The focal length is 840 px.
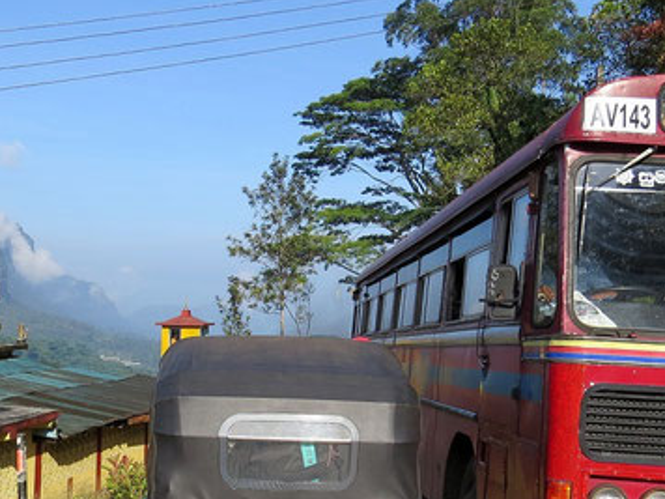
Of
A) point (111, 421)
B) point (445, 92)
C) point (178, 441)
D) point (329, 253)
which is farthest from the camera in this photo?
point (329, 253)

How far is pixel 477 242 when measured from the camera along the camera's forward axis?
25.1 ft

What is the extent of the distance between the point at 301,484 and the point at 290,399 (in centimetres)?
51

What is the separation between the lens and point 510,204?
657 centimetres

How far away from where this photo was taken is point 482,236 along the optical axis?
24.5ft

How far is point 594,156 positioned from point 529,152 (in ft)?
2.45

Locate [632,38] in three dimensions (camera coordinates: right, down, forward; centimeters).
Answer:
(594, -416, 1729)

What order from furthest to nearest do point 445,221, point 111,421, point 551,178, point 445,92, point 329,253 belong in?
1. point 329,253
2. point 445,92
3. point 111,421
4. point 445,221
5. point 551,178

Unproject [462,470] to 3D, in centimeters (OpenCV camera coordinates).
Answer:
(123, 209, 787)

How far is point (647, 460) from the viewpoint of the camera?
16.4 feet

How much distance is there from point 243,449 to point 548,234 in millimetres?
2422

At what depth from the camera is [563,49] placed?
25.3m

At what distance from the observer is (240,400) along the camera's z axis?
193 inches

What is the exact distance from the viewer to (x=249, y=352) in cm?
574

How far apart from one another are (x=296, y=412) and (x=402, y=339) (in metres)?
5.91

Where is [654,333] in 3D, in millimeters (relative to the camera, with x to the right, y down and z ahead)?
(1936, 513, 5111)

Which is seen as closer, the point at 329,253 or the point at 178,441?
the point at 178,441

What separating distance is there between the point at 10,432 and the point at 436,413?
21.5 feet

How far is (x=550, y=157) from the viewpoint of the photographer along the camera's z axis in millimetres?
5676

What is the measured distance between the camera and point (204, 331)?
20.0 meters

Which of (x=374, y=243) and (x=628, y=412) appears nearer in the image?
(x=628, y=412)

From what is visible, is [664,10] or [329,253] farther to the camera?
[329,253]

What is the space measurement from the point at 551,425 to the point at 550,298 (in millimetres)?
809
